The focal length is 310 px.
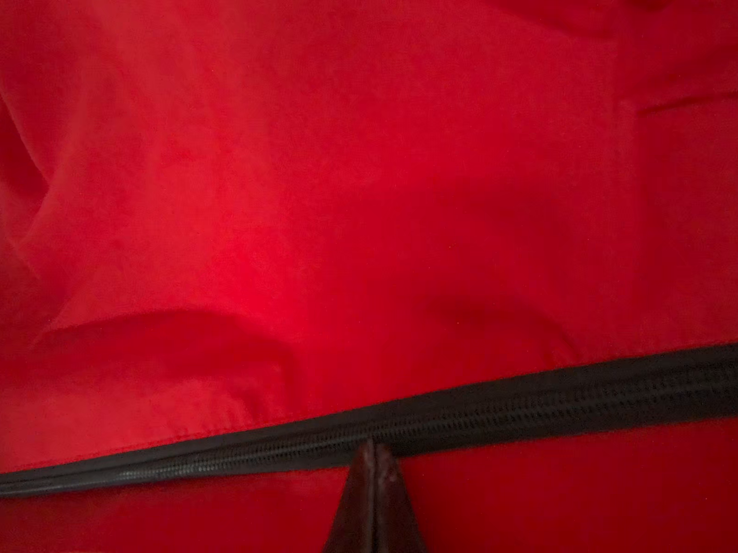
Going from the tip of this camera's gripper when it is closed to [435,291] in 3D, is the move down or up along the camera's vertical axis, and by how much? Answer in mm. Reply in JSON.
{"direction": "up", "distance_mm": 47}

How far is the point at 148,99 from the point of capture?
0.124m

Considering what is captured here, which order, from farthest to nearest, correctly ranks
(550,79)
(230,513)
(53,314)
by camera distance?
1. (53,314)
2. (230,513)
3. (550,79)

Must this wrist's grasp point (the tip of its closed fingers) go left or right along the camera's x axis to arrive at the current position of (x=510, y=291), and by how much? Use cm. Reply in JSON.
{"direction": "right", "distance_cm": 4.1}

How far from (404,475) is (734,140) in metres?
0.110

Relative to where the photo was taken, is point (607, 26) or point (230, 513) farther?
point (230, 513)

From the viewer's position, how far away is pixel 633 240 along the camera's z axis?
7.8 cm

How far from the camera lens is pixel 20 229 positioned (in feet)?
0.502

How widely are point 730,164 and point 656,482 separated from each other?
0.070 metres

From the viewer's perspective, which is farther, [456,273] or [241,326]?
[241,326]

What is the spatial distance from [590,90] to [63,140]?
7.94 inches

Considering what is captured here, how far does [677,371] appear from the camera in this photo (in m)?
0.071

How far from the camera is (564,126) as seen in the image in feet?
0.272

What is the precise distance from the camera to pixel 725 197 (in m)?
0.070

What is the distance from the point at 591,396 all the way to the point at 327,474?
0.081m

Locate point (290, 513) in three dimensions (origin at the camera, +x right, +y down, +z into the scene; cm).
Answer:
(-2.5, 7.2, 10.0)

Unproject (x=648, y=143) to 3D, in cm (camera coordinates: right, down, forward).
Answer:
(6.9, -3.1, 7.7)

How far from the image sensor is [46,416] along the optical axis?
136 millimetres

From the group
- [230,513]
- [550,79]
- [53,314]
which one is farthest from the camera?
[53,314]

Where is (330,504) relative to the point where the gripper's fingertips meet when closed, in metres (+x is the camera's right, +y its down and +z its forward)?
(-0.011, 0.016, 0.003)

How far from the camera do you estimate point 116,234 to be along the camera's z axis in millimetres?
138

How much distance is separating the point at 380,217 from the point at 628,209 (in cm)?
6.6

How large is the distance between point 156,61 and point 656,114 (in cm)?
16.3

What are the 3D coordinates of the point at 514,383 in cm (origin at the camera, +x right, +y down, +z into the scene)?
(3.9, 2.7, 8.2)

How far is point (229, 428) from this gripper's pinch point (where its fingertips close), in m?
0.053

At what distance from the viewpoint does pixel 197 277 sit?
126 mm
